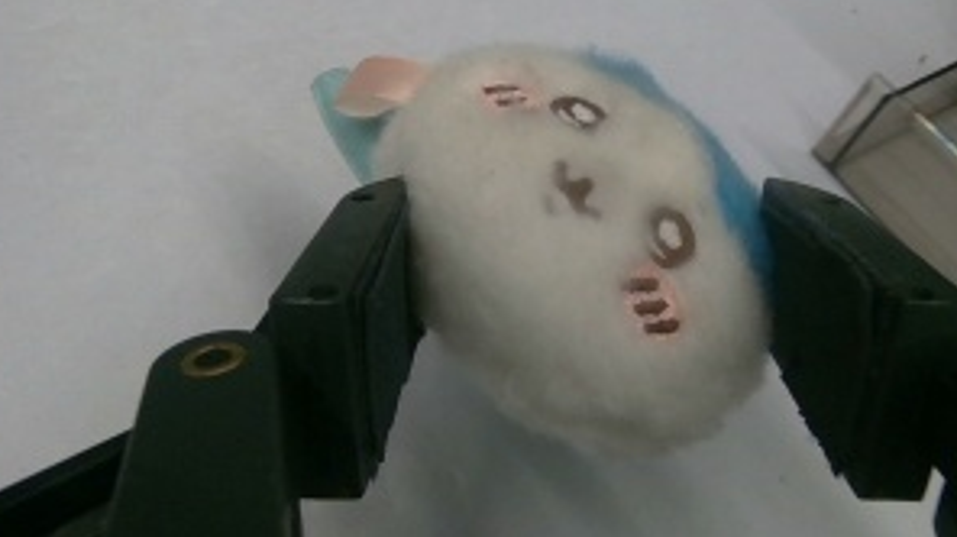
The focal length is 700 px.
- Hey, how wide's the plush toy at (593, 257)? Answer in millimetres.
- Around 47 millimetres across.
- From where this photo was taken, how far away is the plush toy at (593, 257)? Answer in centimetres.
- Estimated at 9 centimetres.
